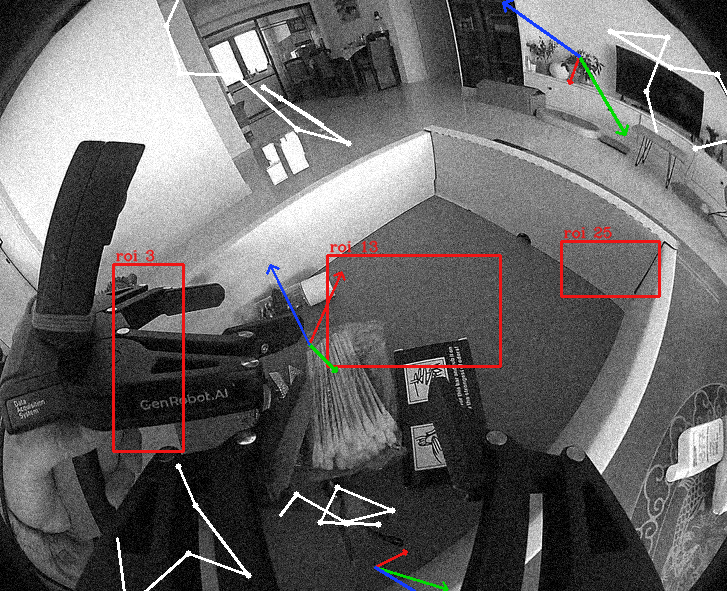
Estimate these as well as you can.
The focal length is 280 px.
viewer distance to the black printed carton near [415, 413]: 18.4 cm.
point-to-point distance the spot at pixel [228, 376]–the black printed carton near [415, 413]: 13.5 cm.
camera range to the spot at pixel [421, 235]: 32.9 cm.
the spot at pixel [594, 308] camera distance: 21.9 cm.
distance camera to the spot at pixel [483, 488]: 6.1 cm.
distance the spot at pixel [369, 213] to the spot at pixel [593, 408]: 31.5 cm.
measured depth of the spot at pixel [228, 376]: 8.8 cm.
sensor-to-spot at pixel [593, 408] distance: 16.2 cm.
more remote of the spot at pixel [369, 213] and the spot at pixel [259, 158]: The spot at pixel [259, 158].
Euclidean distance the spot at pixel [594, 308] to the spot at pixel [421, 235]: 22.0 cm.
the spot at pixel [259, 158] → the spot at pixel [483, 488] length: 290.3 cm.
